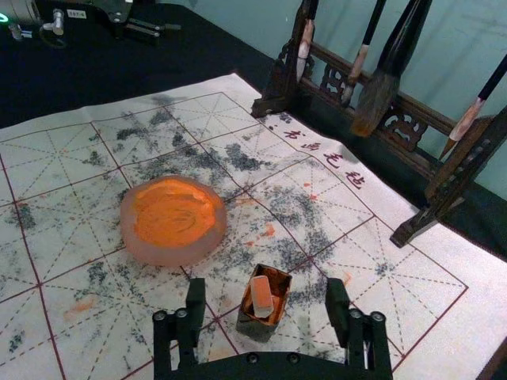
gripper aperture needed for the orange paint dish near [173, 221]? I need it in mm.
approx. 92 mm
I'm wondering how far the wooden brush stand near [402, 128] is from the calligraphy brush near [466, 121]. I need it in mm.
approx. 69 mm
